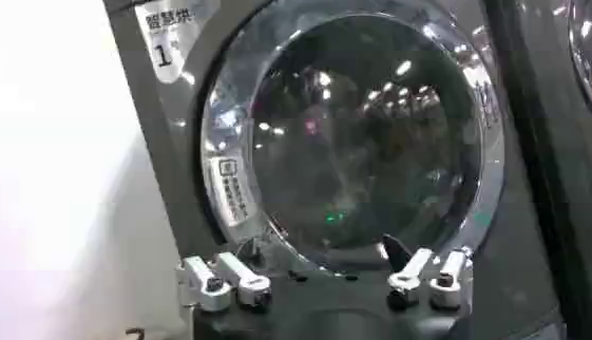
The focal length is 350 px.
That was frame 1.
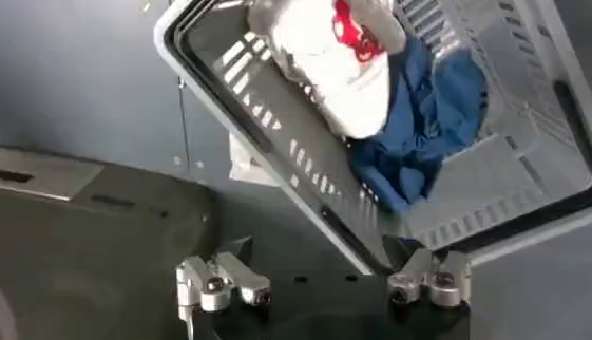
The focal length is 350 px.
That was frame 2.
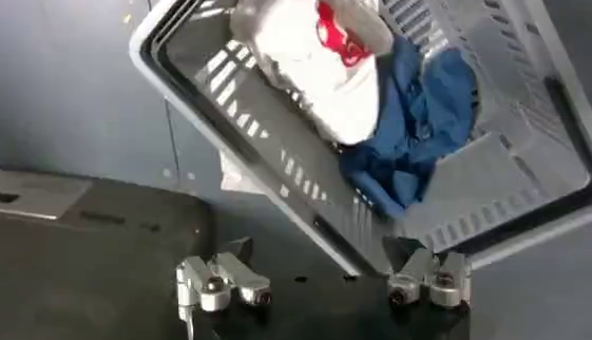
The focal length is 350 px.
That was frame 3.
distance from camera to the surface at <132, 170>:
20.5 inches
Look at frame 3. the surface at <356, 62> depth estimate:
13.9 inches
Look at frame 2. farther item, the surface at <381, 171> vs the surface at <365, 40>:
the surface at <381, 171>
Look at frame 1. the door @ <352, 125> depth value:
24.2 inches
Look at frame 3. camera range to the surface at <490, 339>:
25.3 inches
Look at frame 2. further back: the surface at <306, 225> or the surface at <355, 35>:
the surface at <306, 225>
